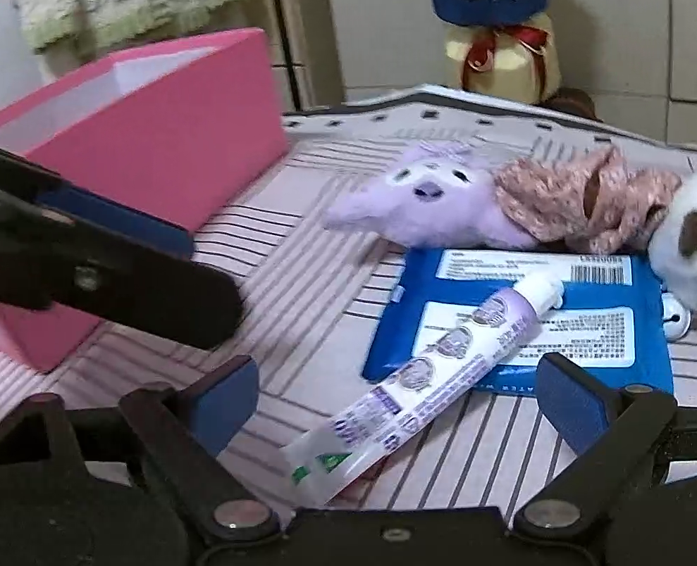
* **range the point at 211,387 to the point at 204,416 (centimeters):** 0.9
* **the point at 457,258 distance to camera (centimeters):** 25.1
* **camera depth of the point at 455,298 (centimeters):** 23.3
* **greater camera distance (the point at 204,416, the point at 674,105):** point at 674,105
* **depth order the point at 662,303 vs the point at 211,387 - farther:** point at 662,303
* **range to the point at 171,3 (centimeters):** 103.4
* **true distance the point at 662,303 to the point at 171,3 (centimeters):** 118.9
